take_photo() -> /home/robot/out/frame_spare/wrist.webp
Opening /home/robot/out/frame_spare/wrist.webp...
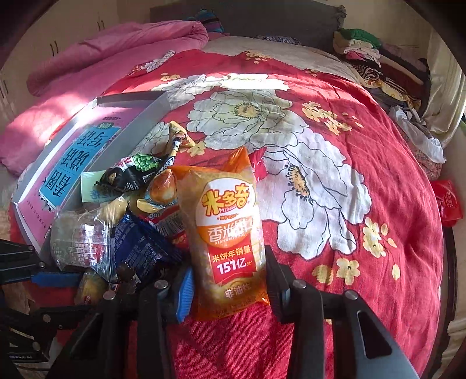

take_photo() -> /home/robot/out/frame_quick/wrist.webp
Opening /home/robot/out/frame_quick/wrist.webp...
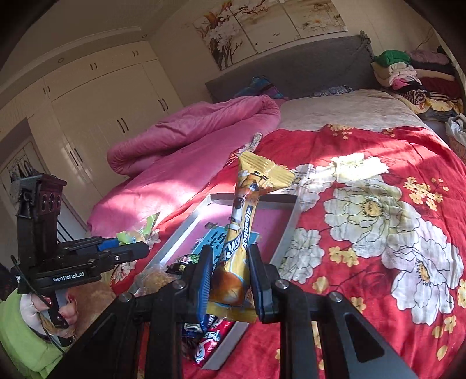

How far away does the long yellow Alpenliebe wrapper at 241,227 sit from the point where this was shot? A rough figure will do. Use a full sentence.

The depth at the long yellow Alpenliebe wrapper at 241,227 is 0.10 metres.

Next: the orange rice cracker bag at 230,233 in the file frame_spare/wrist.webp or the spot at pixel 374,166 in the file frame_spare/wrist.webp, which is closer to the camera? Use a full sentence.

Of the orange rice cracker bag at 230,233 in the file frame_spare/wrist.webp and the spot at pixel 374,166 in the file frame_spare/wrist.webp, the lower depth value goes to the orange rice cracker bag at 230,233 in the file frame_spare/wrist.webp.

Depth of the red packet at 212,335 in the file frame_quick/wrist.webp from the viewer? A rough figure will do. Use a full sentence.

The red packet at 212,335 in the file frame_quick/wrist.webp appears at a camera distance of 0.16 metres.

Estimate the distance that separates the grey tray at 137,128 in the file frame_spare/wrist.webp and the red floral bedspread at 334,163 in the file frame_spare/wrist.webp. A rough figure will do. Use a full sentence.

The red floral bedspread at 334,163 in the file frame_spare/wrist.webp lies at a distance from the grey tray at 137,128 in the file frame_spare/wrist.webp of about 0.25 metres.

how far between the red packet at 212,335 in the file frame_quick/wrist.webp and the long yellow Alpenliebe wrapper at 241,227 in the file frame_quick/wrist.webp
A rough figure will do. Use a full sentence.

The distance from the red packet at 212,335 in the file frame_quick/wrist.webp to the long yellow Alpenliebe wrapper at 241,227 in the file frame_quick/wrist.webp is 0.16 metres.

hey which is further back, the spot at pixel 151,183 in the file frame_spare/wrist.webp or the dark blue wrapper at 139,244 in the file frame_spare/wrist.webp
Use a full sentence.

Comparing how far the spot at pixel 151,183 in the file frame_spare/wrist.webp and the dark blue wrapper at 139,244 in the file frame_spare/wrist.webp are from the camera, the farther is the spot at pixel 151,183 in the file frame_spare/wrist.webp.

